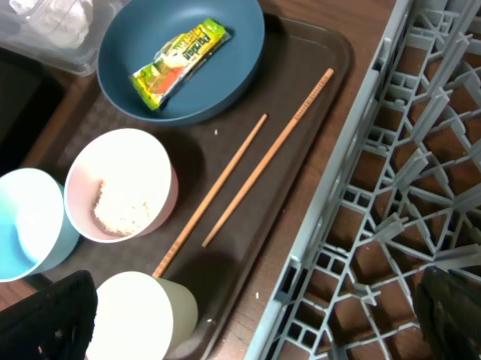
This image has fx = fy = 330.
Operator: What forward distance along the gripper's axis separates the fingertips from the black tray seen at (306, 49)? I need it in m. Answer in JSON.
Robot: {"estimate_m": 0.343}
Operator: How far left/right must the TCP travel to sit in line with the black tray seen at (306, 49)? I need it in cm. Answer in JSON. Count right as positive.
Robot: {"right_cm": 6.4}
